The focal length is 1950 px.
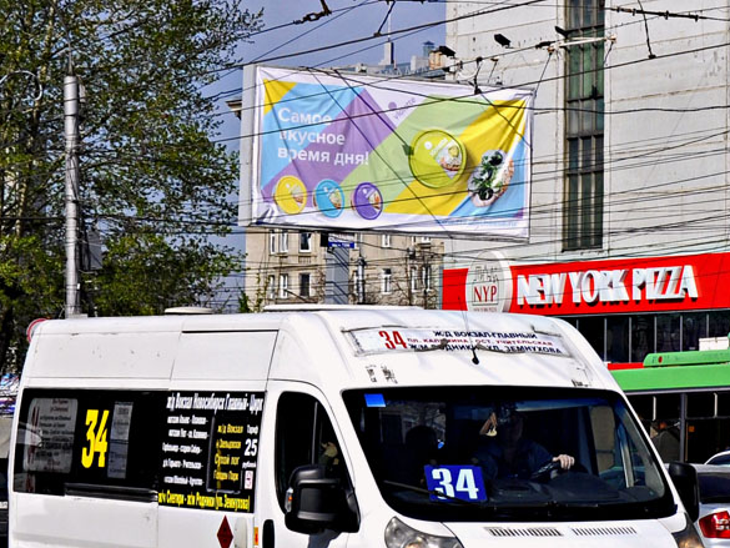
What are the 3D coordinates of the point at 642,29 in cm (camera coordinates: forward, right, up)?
(5340, 760, 672)

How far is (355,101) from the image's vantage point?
40.4 metres

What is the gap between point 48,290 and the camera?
1504 inches

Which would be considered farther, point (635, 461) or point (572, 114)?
point (572, 114)

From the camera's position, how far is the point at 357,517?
9.18 meters

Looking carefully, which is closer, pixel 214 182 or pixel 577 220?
pixel 214 182

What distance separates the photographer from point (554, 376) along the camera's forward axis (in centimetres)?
1000

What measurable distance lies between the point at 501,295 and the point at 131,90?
19.6 meters

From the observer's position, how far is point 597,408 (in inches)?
393

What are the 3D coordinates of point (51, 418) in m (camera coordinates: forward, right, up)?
(12.10, -1.93, -0.89)

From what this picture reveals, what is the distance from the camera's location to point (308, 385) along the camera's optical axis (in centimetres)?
976

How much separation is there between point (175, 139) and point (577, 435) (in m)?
30.5

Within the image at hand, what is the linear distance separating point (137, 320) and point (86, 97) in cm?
2787

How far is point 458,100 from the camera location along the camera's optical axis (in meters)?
41.5

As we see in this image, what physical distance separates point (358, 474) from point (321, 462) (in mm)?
326

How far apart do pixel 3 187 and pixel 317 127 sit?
6407mm

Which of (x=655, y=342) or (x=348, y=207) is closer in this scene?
(x=348, y=207)

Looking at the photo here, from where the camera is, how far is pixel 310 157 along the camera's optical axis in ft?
131

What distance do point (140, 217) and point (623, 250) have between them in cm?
1831

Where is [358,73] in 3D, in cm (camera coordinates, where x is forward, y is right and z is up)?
(4069, -13, 417)

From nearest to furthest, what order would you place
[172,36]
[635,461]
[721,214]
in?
[635,461] < [172,36] < [721,214]

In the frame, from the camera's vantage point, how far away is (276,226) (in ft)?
130

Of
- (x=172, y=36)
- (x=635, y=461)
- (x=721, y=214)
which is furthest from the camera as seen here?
(x=721, y=214)
